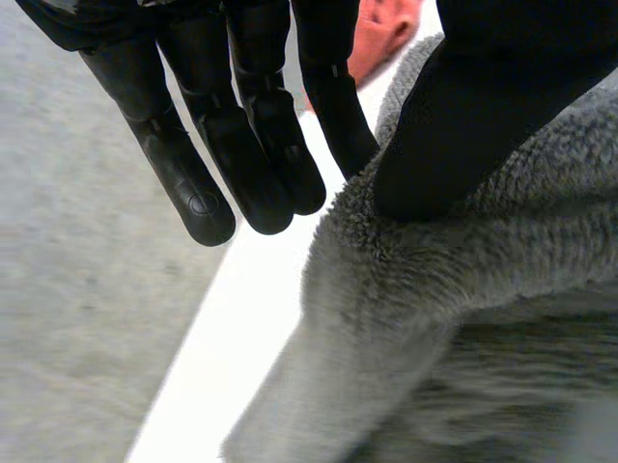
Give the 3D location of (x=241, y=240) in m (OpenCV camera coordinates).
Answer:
(-0.118, 0.010, 0.656)

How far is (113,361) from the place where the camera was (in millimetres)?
545

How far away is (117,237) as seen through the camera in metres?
0.602

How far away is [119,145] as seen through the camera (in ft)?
2.137

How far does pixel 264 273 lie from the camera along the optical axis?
467 millimetres

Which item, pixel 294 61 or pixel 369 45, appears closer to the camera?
pixel 369 45

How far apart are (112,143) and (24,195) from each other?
16.1cm

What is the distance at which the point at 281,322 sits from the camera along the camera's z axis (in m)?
0.352

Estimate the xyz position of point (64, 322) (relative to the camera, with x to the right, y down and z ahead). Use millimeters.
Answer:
(-343, 123, 525)

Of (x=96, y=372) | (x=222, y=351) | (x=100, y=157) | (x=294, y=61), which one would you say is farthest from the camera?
(x=294, y=61)

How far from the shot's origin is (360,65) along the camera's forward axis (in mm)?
522

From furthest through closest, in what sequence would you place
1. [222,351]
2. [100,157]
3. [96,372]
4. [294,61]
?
[294,61], [100,157], [96,372], [222,351]

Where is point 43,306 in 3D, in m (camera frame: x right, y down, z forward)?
(-0.367, 0.099, 0.518)

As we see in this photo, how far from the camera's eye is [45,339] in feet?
1.663

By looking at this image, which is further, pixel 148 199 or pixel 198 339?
pixel 148 199

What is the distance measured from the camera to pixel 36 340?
501 mm

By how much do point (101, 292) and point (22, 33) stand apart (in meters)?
0.450

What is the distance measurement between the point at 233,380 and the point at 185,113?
0.566m

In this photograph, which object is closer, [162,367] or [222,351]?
[222,351]

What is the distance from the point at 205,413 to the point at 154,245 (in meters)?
0.339

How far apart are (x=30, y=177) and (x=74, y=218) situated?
8.3 cm

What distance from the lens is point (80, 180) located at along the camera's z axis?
59.6 cm

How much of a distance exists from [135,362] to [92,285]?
5.15 inches
